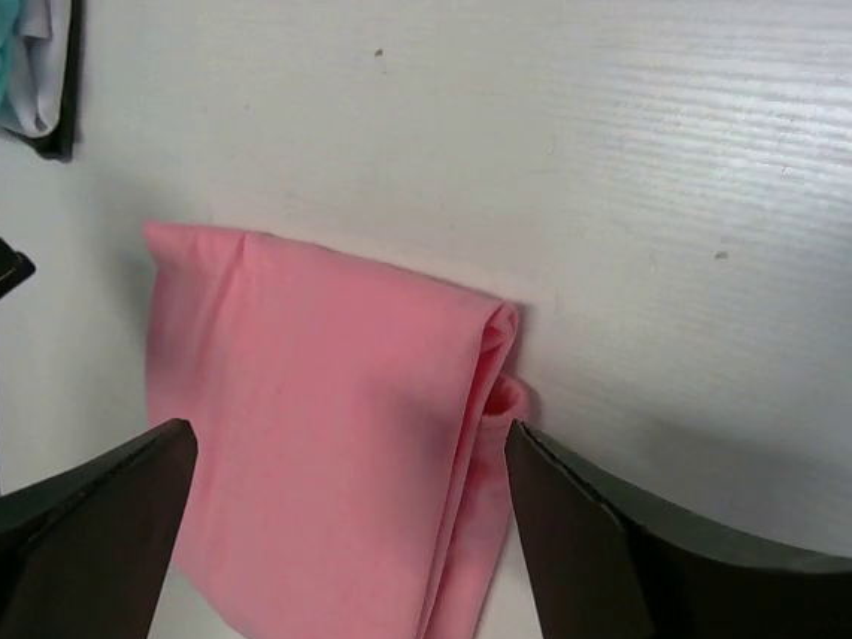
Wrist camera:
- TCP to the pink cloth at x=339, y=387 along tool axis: 6.9 cm
